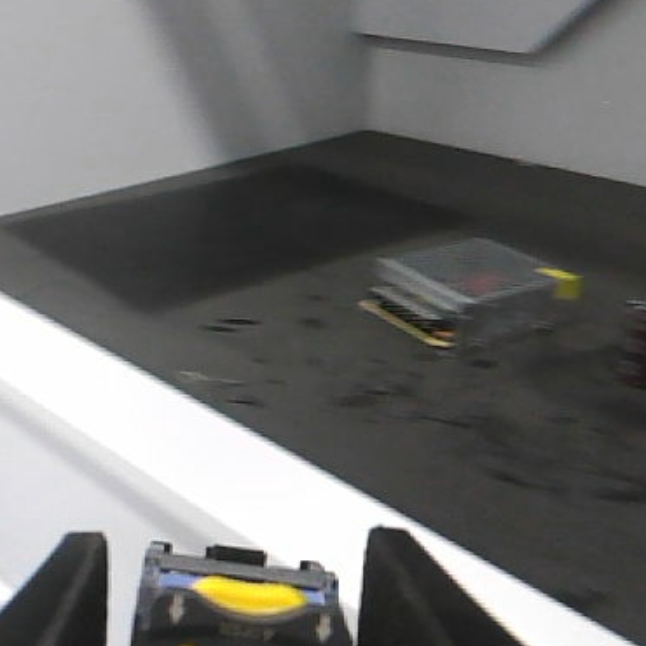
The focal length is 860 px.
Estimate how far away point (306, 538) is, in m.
0.403
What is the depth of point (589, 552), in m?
0.430
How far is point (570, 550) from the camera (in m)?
0.430
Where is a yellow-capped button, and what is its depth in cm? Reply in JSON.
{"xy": [245, 597], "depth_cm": 11.9}
